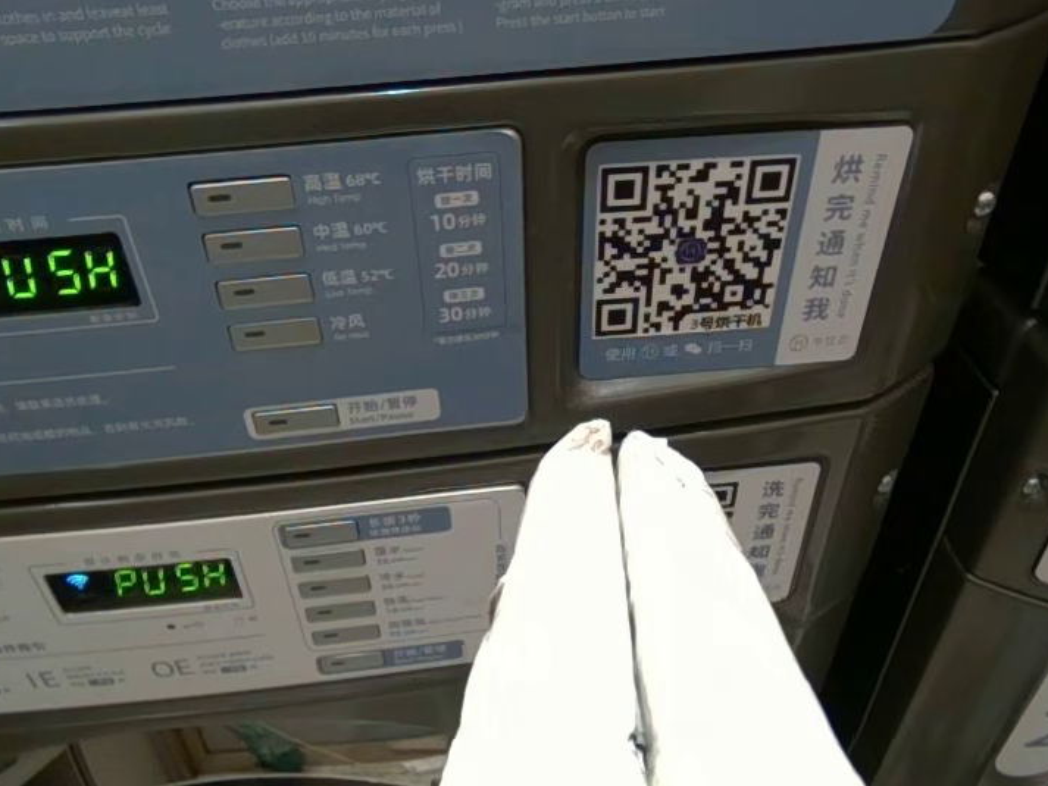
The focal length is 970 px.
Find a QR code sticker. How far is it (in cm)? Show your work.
Position in the image: (691, 212)
Opposite edges: (594, 250), (785, 244)
Apparent size = √((785 - 594)² + (250 - 244)²) = 191 px
True size ≈ 6.4 cm
Depth = focal length × true size / apparent size = 970 × 6.4 / 191 = 32.5 cm
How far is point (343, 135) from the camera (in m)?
0.266
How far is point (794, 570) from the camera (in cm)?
44.5
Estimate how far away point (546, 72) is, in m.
0.264
